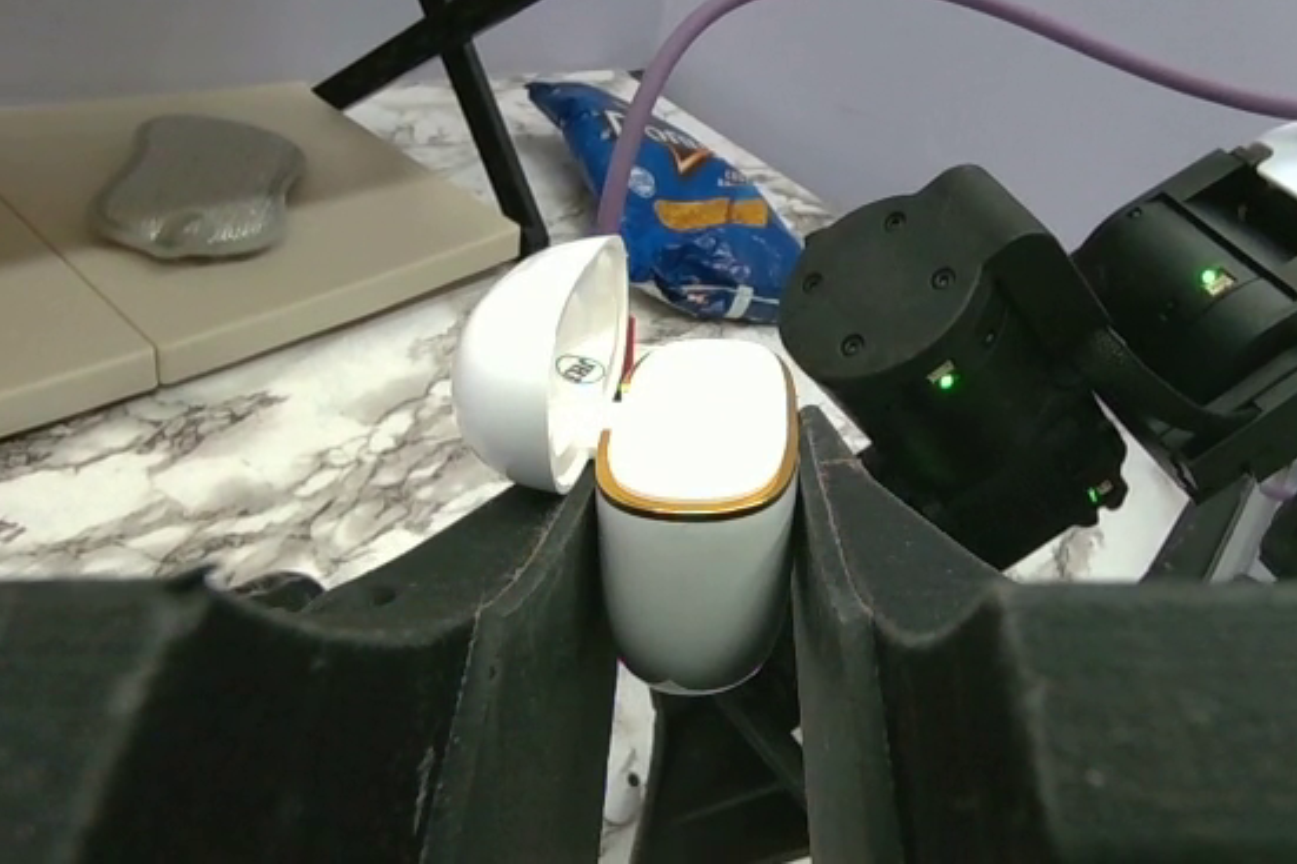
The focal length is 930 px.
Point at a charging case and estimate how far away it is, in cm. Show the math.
Pixel: (693, 453)
Edge pixels: (524, 261), (782, 621)
Size in pixels = sqrt((782 - 524)^2 + (621 - 261)^2) = 443 px
Actual size ≈ 5.0 cm
Distance from the camera = focal length * actual size / size in pixels = 930 * 5.0 / 443 = 10.5 cm
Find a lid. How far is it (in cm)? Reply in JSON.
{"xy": [537, 370], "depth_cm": 9.4}
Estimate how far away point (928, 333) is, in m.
0.21
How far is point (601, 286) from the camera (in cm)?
12.3
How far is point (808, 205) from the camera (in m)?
0.88
